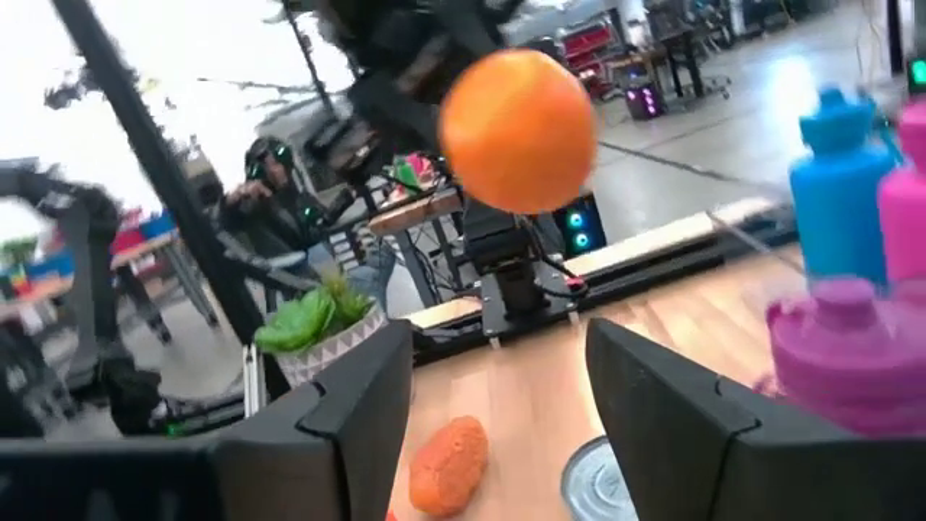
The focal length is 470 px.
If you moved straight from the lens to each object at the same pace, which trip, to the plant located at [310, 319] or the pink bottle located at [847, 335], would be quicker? The pink bottle.
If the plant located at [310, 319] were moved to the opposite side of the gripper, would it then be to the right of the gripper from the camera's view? Yes.
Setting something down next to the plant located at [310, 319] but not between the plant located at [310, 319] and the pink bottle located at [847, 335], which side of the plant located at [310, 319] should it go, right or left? Left.
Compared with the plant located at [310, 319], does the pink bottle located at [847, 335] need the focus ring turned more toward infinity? No.
